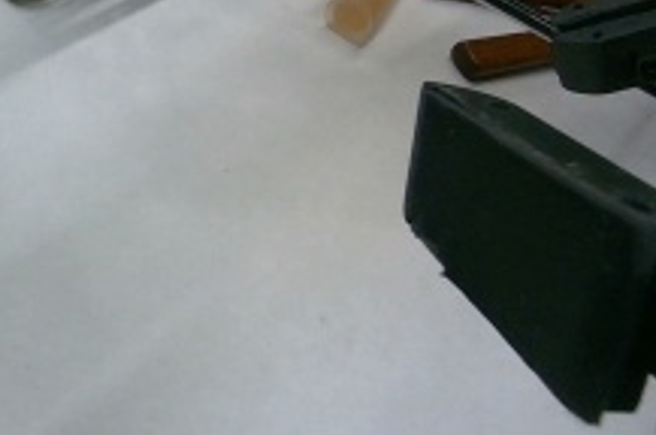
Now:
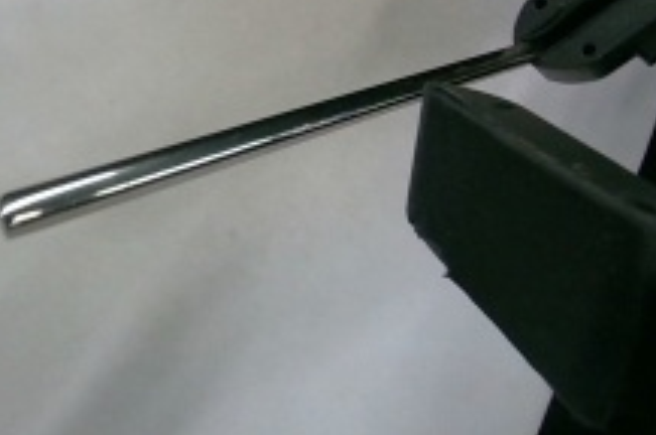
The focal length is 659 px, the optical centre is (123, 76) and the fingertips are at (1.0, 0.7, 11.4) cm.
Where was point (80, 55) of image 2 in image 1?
[203, 122]
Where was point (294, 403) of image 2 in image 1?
out of view
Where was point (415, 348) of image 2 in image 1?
out of view
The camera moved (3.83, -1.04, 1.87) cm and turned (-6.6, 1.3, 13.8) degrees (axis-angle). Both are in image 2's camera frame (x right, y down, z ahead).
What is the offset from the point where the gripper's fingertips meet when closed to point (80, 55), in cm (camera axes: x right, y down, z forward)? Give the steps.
Same point in image 1: (203, 122)
Lens distortion: small
With the camera's turn undone = (203, 122) rotated by (6.6, -1.3, -13.8) degrees = (188, 28)
Disparity in x = 188 - 80 = 108 px
Pixels from centre = 188 - 123 = 65 px
Depth = (focal length × move right - pixels from centre × move ahead) / disparity = (659 × 3.83 - 65 × 1.87) / 108 = (2523.97 - 121.55) / 108 = 2402.42 / 108 = 22.2 cm
Right of the camera = (x - centre x) × depth / focal length = (80 - 123) × 22.2 / 659 = -1.4 cm
Down from the camera = (y - centre y) × depth / focal length = (55 - 76) × 22.2 / 659 = -0.7 cm
From the fingertips = (right, down, depth) - fingertips = (-1.4, -0.7, 22.2) - (1.0, 0.7, 11.4) = (-2.4, -1.4, 10.8) cm
If I closed now, would that point be between the fingertips? no
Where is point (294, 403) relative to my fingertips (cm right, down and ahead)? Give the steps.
Same point in image 1: out of view, so can't triangulate
Estimated depth ≈ 16.6 cm
Right of the camera = (x - centre x) × depth / focal length = (294 - 123) × 16.6 / 659 = 4.3 cm
Down from the camera = (y - centre y) × depth / focal length = (403 - 76) × 16.6 / 659 = 8.2 cm
From the fingertips = (right, down, depth) - fingertips = (4.3, 8.2, 16.6) - (1.0, 0.7, 11.4) = (3.3, 7.5, 5.2) cm
If I closed now, would that point be between the fingertips? no
